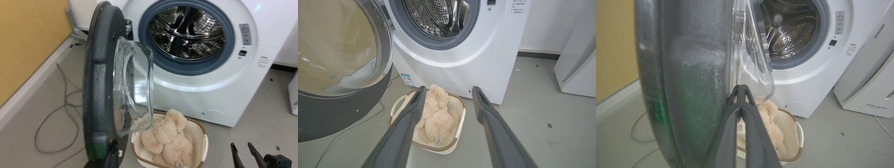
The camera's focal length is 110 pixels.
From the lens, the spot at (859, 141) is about 625 millimeters away.
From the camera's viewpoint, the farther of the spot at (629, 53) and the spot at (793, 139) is the spot at (629, 53).
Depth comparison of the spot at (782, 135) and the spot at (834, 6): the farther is the spot at (782, 135).
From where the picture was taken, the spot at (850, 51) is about 424 millimeters away.
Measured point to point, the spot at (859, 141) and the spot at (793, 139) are 505 millimeters apart.
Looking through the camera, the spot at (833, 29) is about 413 millimeters away.
